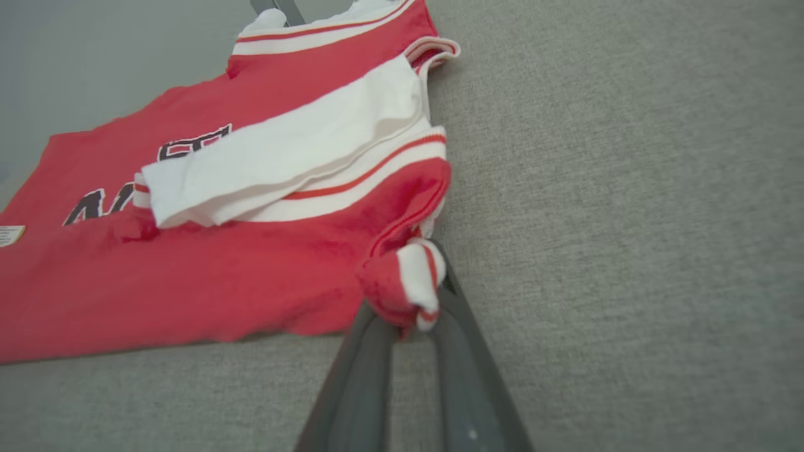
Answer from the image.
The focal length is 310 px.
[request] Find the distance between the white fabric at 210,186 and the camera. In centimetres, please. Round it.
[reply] 13
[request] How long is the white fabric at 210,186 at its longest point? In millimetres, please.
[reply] 125
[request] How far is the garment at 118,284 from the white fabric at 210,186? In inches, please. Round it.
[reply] 3
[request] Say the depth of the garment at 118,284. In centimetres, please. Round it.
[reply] 14
